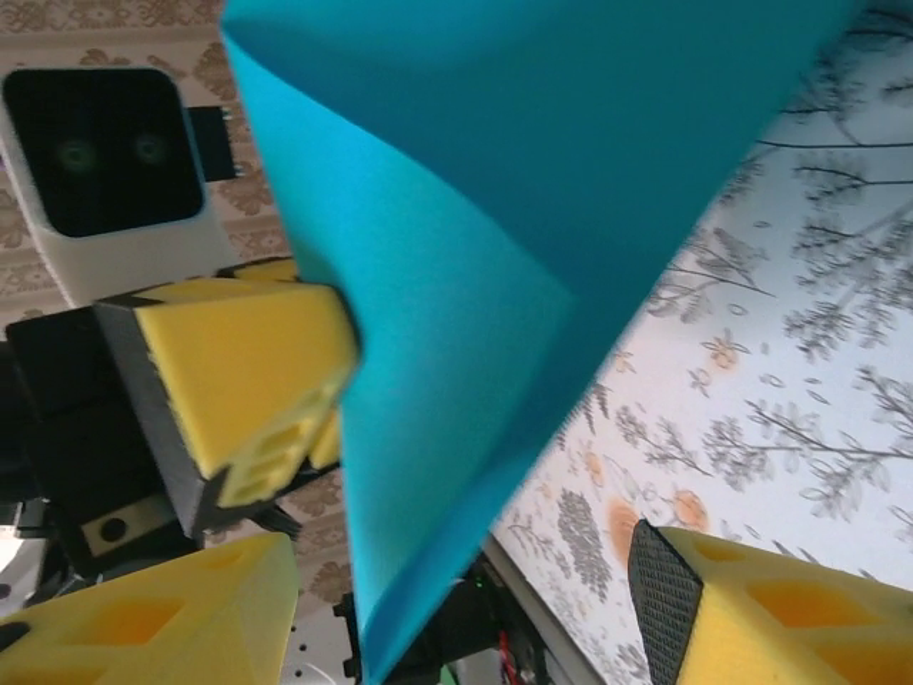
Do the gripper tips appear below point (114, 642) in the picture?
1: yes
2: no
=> 2
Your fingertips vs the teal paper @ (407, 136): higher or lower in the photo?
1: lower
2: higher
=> 1
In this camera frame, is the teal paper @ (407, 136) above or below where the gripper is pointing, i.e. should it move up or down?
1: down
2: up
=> 2
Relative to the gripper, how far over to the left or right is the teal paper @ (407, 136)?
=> Left 0.009 meters.
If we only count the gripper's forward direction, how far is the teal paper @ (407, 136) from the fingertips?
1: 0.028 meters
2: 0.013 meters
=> 2
